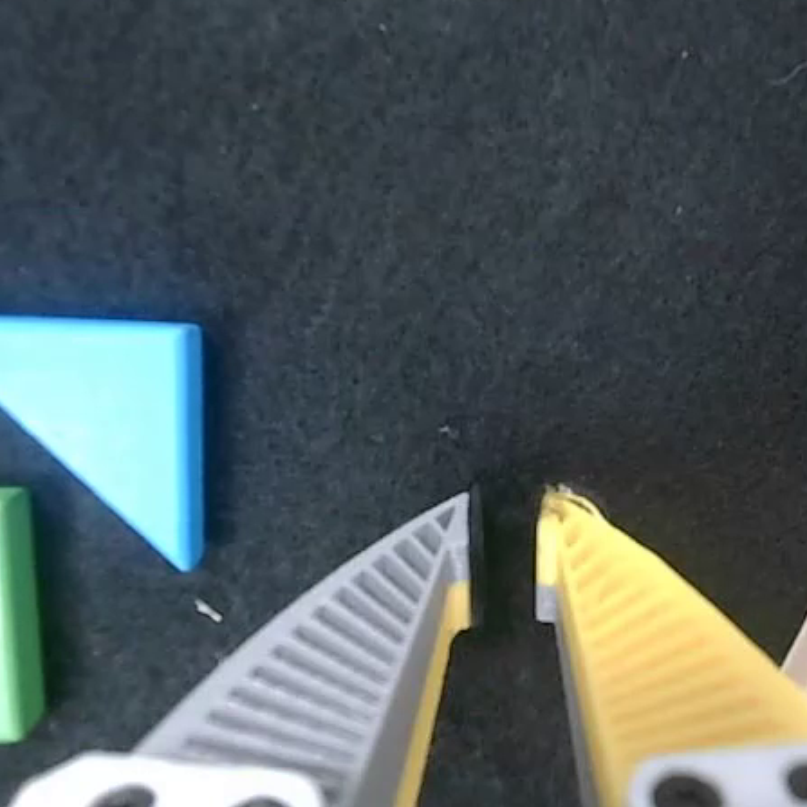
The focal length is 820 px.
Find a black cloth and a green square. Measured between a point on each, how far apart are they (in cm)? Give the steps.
Black cloth: at (744, 253), depth ≈ 12.4 cm
Green square: at (2, 618), depth ≈ 11.3 cm
Gap in the image plane ≈ 11.7 cm
Depth gap = 12.4 - 11.3 = 1.1 cm
Straight-line distance = √(gap in the image plane² + depth gap²) = √(11.7² + 1.1²) = 11.8 cm
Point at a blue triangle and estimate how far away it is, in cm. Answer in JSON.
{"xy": [105, 392], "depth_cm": 11.0}
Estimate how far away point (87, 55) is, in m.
0.111
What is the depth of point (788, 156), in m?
0.122
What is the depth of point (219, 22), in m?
0.112
